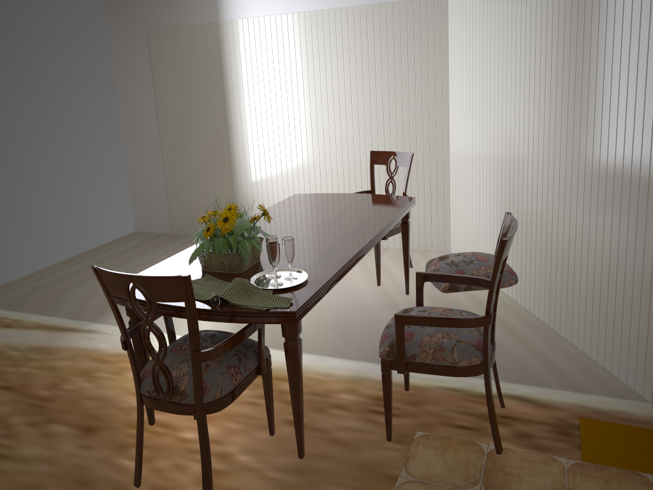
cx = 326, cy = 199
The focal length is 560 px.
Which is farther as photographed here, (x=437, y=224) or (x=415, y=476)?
(x=437, y=224)

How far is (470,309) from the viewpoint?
345 cm

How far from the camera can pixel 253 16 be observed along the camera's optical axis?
4730 millimetres

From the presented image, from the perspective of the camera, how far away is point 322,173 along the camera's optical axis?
4.81 metres

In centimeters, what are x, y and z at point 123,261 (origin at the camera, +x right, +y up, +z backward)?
(-173, -52, -480)

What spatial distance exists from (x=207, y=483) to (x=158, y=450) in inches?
27.6

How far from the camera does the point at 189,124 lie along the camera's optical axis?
5.20 m

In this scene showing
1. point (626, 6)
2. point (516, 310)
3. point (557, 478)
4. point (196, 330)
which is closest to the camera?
point (196, 330)

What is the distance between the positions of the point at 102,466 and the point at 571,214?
242 cm

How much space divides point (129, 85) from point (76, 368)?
10.3 ft

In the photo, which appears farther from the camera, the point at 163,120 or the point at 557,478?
the point at 163,120

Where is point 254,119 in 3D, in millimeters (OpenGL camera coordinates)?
(-634, 702, -4937)

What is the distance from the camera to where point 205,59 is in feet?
16.4

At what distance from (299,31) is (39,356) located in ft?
9.88

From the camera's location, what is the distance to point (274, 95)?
4812 mm

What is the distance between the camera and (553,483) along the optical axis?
1.98 metres

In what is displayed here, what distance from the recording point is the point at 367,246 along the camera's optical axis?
2343mm

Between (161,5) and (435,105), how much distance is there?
263 cm

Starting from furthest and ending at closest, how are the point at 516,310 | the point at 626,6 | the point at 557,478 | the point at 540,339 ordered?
the point at 516,310
the point at 540,339
the point at 626,6
the point at 557,478

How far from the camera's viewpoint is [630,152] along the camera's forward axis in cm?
239

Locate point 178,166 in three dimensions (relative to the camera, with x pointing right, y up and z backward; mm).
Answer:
(-1409, 314, -5356)

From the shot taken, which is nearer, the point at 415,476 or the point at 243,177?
the point at 415,476

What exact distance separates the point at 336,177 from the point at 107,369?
2434 mm
